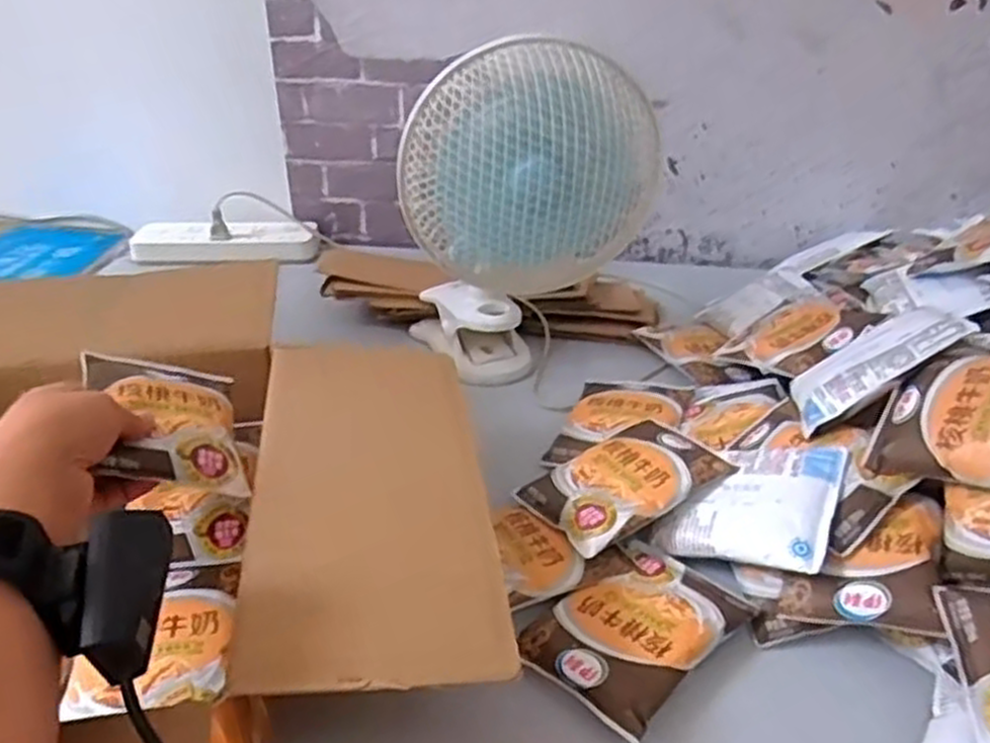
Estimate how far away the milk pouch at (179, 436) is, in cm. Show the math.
Opposite edges: (81, 354), (250, 494)
True span ≈ 14.2 cm
Span in pixels = √((250 − 81)² + (494 − 354)²) = 219 px
Focal length ≈ 800 px
Distance = focal length × true span ÷ span in pixels = 800 × 14.2 ÷ 219 = 51.9 cm
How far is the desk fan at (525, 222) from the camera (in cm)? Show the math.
Opposite edges: (516, 35), (516, 381)
True span ≈ 30.2 cm
Span in pixels = 381 − 35 = 346 px
Distance = focal length × true span ÷ span in pixels = 800 × 30.2 ÷ 346 = 69.8 cm
